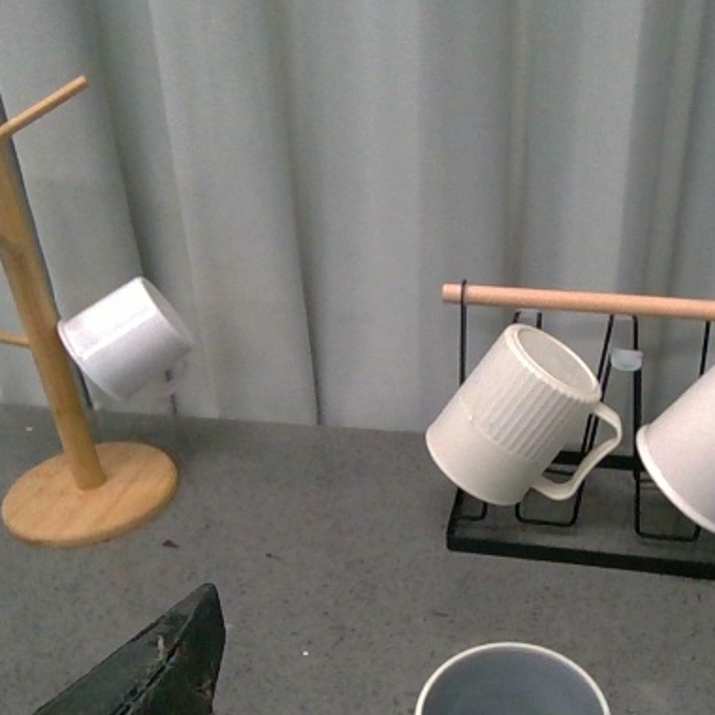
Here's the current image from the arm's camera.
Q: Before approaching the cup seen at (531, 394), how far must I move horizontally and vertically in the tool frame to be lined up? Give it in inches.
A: right: 1.5; down: 5.4
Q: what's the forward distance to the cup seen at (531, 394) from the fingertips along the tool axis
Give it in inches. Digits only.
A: 13.1
